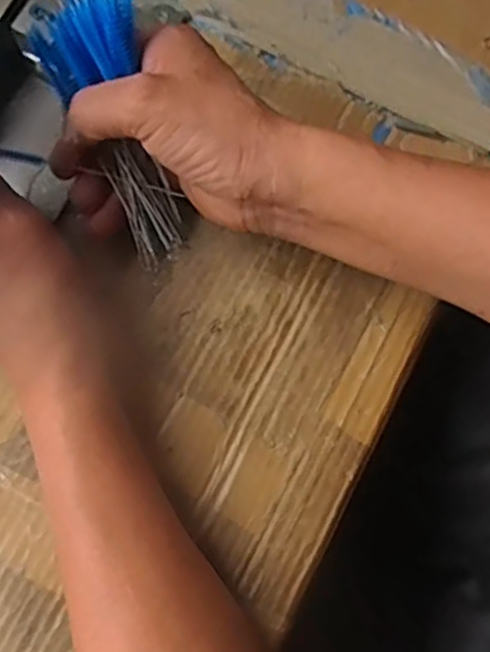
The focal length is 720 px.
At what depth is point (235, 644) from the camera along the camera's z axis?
31.5 centimetres

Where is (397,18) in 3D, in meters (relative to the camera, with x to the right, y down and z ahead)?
(0.096, -0.194, 0.476)

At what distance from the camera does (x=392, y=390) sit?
0.400 meters

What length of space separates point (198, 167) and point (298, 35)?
6.90 inches

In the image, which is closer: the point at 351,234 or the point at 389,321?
the point at 351,234

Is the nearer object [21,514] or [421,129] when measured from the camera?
[21,514]

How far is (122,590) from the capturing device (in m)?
0.302

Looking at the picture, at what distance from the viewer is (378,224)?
0.335m

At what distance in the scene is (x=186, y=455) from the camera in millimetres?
379

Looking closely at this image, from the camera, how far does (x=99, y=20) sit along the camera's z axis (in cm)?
34.0

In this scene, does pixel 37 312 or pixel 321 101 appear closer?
pixel 37 312

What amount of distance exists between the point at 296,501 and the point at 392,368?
0.092 meters

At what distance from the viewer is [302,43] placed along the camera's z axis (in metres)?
0.462

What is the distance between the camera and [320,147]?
331mm

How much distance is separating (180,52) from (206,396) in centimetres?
17.2

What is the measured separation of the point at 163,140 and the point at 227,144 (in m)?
0.029

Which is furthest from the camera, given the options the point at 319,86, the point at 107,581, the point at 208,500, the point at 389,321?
the point at 319,86

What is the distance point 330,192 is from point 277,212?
0.029 m

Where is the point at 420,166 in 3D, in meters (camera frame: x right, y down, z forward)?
(0.077, -0.070, 0.327)

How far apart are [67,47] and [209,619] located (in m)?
0.274

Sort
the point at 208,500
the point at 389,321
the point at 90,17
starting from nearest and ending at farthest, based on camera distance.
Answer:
the point at 90,17
the point at 208,500
the point at 389,321

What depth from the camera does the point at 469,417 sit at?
0.491 metres

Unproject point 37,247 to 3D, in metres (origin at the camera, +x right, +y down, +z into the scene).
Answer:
(-0.096, -0.036, 0.334)
